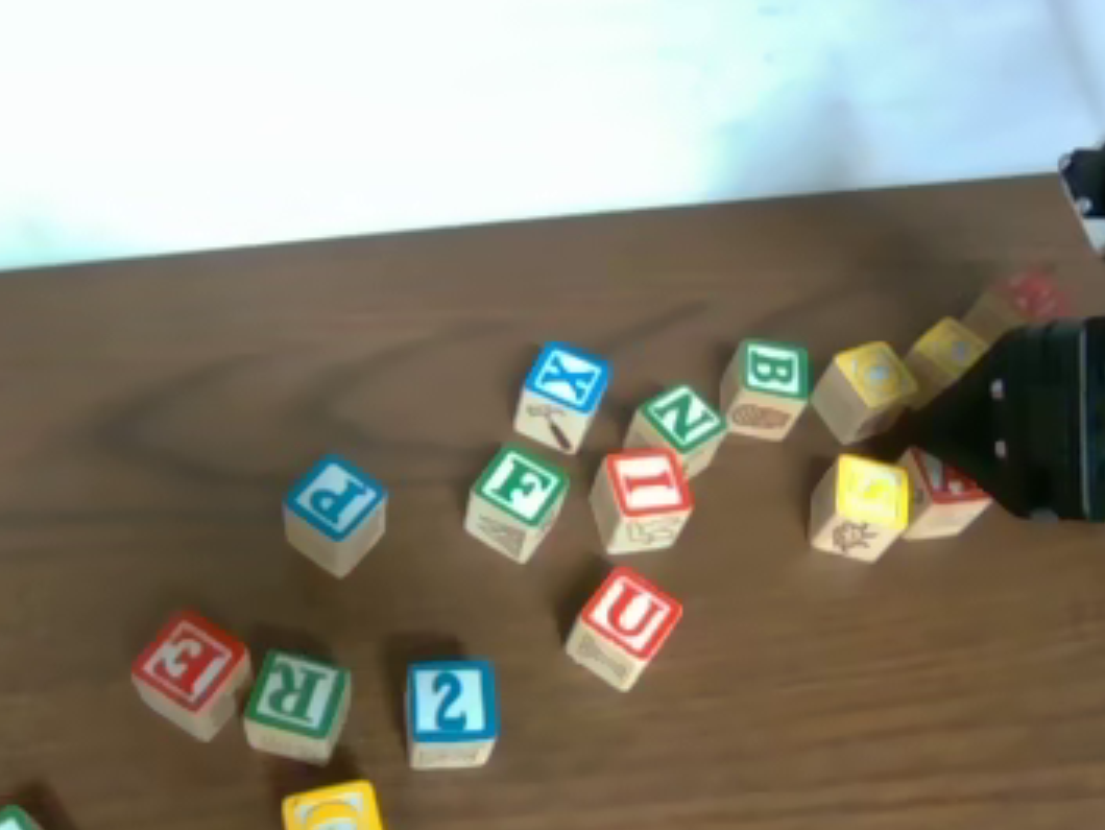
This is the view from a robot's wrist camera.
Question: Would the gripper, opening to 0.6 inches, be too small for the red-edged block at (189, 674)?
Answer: yep

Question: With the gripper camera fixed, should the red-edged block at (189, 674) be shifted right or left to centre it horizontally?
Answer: right

